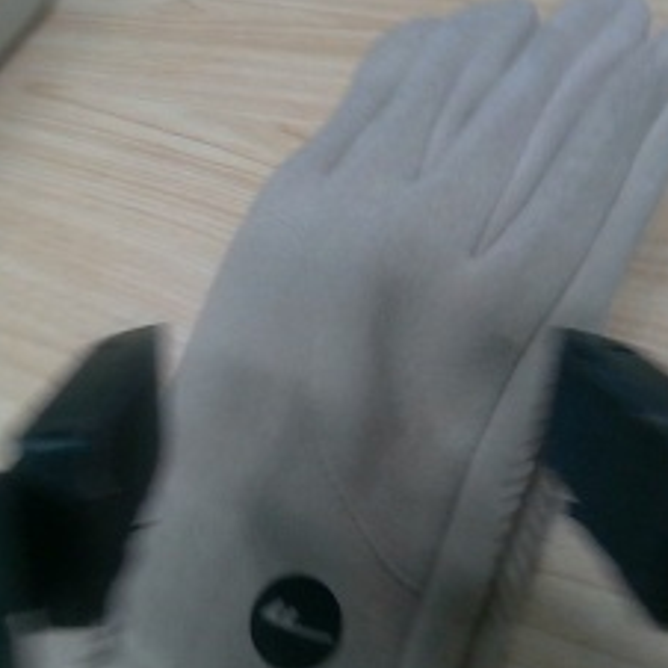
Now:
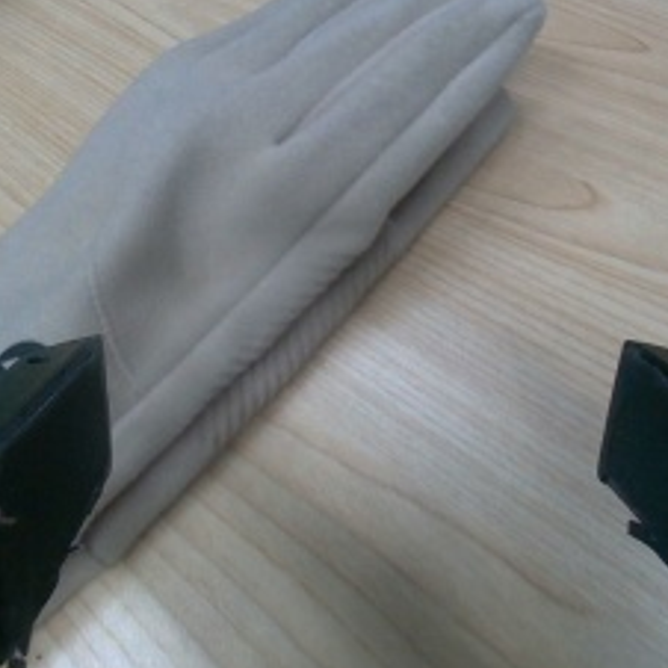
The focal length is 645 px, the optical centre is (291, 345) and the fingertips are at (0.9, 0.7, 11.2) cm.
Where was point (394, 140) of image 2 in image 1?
[605, 221]
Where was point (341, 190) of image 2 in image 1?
[560, 291]
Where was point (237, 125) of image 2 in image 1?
[422, 245]
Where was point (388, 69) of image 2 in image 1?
[579, 145]
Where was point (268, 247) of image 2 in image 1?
[494, 376]
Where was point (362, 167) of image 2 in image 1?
[579, 260]
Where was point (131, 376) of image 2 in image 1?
[401, 573]
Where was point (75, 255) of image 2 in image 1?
[285, 447]
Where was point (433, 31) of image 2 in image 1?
[613, 93]
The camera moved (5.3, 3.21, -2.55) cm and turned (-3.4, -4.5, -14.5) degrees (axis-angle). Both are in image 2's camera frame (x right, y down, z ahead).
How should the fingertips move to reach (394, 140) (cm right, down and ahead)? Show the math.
In image 1: (605, 221)
Lens distortion: small
Without the rotation = (605, 221) rotated by (3.4, 4.5, 14.5) degrees = (701, 269)
Shift in x = 701 - 394 = 307 px
Pixels from centre = 701 - 291 = 410 px
Depth = (focal length × move right - pixels from centre × move ahead) / shift = (645 × 5.3 - 410 × (-2.55)) / 307 = (3418.5 - (-1045.5)) / 307 = 4464 / 307 = 14.5 cm
Right of the camera = (x - centre x) × depth / focal length = (394 - 291) × 14.5 / 645 = 2.3 cm
Down from the camera = (y - centre y) × depth / focal length = (140 - 345) × 14.5 / 645 = -4.6 cm
Offset = (right, down, depth) - fingertips = (2.3, -4.6, 14.5) - (0.9, 0.7, 11.2) = (1.4, -5.3, 3.3) cm
If I closed now, would that point be between the fingertips? no
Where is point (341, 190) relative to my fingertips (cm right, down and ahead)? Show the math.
In image 1: (560, 291)
Lens distortion: small
Without the rotation = (560, 291) rotated by (3.4, 4.5, 14.5) degrees = (632, 329)
Shift in x = 632 - 341 = 291 px
Pixels from centre = 632 - 291 = 341 px
Depth = (focal length × move right - pixels from centre × move ahead) / shift = (645 × 5.3 - 341 × (-2.55)) / 291 = (3418.5 - (-869.55)) / 291 = 4288.05 / 291 = 14.7 cm
Right of the camera = (x - centre x) × depth / focal length = (341 - 291) × 14.7 / 645 = 1.1 cm
Down from the camera = (y - centre y) × depth / focal length = (190 - 345) × 14.7 / 645 = -3.5 cm
Offset = (right, down, depth) - fingertips = (1.1, -3.5, 14.7) - (0.9, 0.7, 11.2) = (0.2, -4.2, 3.5) cm
If I closed now, would that point be between the fingertips? no
